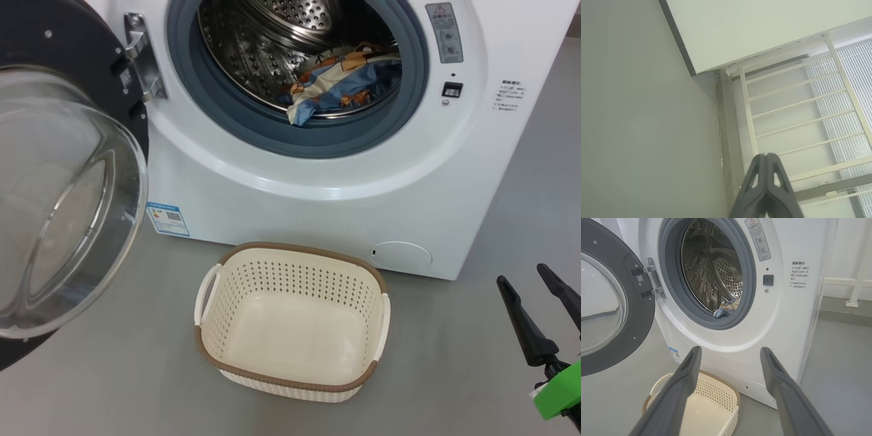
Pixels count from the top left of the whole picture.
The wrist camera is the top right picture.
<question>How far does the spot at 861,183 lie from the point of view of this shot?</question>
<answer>1040 millimeters</answer>
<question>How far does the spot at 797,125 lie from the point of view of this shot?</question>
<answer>1376 millimeters</answer>
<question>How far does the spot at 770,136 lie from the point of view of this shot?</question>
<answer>1449 millimeters</answer>
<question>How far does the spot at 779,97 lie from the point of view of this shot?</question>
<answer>1549 millimeters</answer>
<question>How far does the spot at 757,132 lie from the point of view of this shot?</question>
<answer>1507 millimeters</answer>
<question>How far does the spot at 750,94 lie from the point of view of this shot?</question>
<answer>1676 millimeters</answer>
